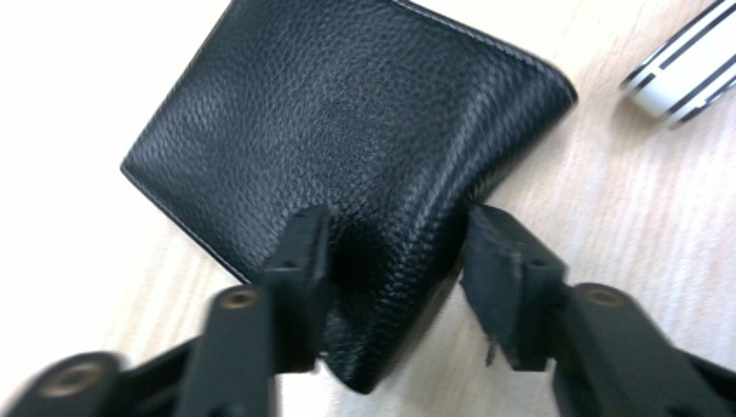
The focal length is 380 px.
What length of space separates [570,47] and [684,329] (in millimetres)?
82

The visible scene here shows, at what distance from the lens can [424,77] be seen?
0.356ft

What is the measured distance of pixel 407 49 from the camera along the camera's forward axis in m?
0.11

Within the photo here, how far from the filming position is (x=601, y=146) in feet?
0.34

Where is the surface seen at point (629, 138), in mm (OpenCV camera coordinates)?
(73, -19, 104)

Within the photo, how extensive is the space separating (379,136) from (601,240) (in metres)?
0.07

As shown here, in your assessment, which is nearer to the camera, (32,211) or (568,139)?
(568,139)

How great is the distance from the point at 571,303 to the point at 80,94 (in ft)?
0.65

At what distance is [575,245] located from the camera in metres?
0.10

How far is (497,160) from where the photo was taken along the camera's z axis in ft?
0.33

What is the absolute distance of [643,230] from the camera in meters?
0.10

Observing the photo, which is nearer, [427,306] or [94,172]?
[427,306]

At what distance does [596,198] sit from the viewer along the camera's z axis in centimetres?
10.3

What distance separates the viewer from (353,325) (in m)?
0.11

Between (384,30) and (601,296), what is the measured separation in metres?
0.09

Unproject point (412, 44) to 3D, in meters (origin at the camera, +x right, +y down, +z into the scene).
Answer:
(0.014, -0.048, 0.111)

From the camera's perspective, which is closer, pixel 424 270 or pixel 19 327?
pixel 424 270

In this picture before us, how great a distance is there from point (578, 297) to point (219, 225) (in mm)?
102

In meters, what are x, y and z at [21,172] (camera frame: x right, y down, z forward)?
(-0.151, -0.015, 0.164)

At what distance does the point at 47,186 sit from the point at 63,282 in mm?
43

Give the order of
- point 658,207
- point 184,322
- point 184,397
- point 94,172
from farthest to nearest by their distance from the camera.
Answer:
point 94,172, point 184,322, point 658,207, point 184,397

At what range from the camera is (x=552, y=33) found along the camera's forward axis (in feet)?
0.37

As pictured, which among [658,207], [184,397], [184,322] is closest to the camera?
[184,397]
